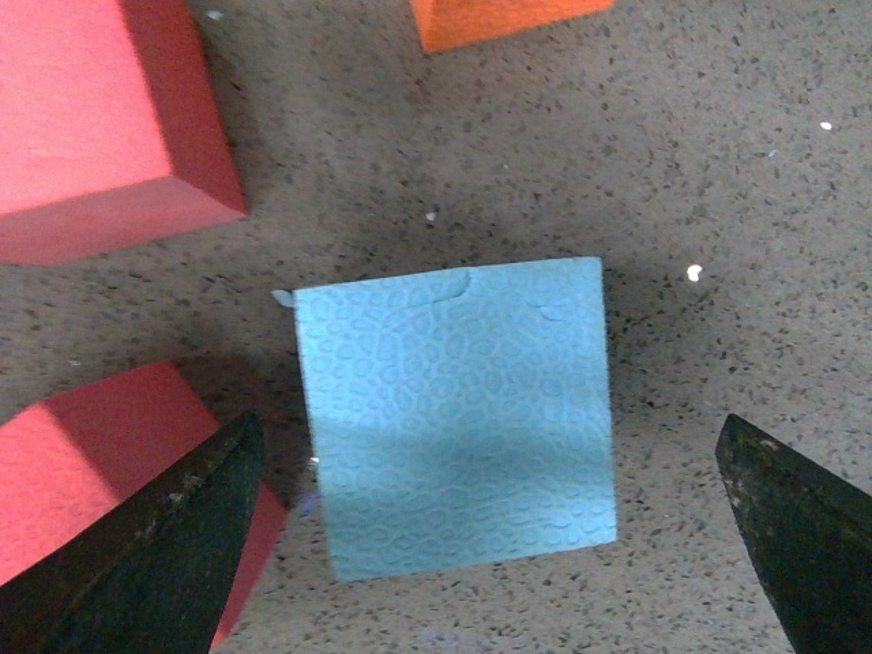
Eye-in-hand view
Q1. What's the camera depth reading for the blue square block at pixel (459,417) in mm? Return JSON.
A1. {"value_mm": 102}

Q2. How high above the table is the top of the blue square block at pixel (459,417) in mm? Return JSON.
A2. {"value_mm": 61}

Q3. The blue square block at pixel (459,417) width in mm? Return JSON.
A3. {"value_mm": 57}

